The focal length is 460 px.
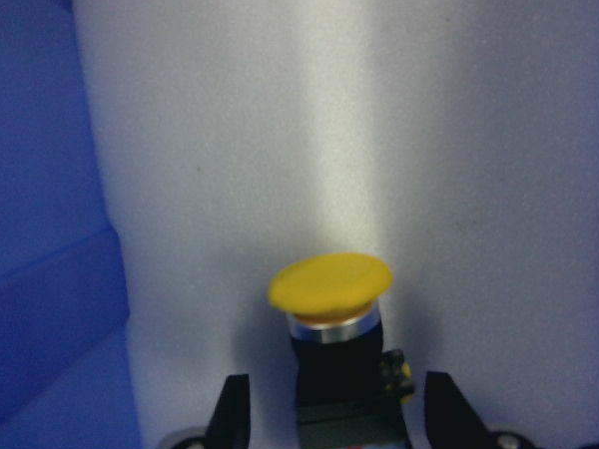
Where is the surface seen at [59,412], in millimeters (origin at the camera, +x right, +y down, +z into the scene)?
(-66, 52, 127)

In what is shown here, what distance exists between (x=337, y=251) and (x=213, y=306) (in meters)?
0.050

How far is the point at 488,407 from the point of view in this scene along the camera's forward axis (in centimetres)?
13.8

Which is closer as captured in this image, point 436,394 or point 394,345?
point 436,394

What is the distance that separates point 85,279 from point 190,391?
6.1 cm

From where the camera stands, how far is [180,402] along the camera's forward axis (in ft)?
0.439

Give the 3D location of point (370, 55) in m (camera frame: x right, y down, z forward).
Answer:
(0.024, -0.056, 0.154)

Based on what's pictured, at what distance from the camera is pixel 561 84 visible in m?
0.152

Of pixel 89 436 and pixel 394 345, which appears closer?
pixel 89 436

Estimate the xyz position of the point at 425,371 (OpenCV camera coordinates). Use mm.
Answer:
(46, 54, 170)

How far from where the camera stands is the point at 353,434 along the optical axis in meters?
0.139

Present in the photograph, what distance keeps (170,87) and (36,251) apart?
6.9 centimetres

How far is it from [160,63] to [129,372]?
0.363 ft

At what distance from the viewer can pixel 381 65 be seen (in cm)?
15.4

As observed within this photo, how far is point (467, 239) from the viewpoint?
0.531 ft

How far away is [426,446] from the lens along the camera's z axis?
17.4cm

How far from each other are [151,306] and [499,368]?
12.9 cm

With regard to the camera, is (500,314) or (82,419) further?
(500,314)

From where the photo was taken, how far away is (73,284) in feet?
0.445

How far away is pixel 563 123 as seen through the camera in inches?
6.07

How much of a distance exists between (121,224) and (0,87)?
0.061 meters
